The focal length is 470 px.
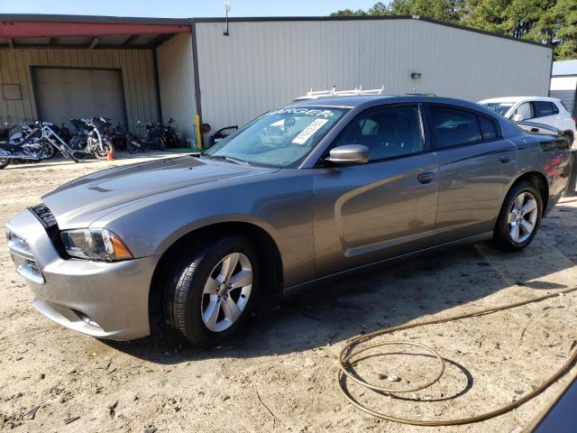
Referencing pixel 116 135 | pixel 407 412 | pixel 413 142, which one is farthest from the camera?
pixel 116 135

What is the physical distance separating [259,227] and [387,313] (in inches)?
48.8

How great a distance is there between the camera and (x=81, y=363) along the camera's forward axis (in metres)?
2.91

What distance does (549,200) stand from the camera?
5.05 metres

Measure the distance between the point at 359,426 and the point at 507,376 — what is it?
100cm

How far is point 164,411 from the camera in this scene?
2.45 meters

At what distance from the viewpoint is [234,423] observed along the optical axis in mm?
2357

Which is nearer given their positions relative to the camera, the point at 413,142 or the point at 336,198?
the point at 336,198

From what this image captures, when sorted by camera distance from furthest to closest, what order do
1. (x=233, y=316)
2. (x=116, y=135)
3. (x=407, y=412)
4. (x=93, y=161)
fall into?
(x=116, y=135), (x=93, y=161), (x=233, y=316), (x=407, y=412)

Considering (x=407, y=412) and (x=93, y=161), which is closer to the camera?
(x=407, y=412)

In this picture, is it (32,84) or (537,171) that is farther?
(32,84)

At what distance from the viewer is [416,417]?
2371mm

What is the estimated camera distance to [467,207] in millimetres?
4199

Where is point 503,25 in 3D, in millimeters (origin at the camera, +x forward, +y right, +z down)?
(42250, 19523, -17313)

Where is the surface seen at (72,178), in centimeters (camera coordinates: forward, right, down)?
(1041, -483, -86)

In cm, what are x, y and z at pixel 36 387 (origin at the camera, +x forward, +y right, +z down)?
(268, -145, 98)

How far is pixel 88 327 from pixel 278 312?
4.56 feet

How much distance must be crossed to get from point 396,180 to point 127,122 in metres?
18.1

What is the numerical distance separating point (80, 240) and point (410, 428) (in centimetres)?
205

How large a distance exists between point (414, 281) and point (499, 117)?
194cm

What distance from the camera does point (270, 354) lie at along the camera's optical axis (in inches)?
117

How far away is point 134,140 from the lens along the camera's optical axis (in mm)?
16172

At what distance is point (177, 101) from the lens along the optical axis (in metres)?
17.5
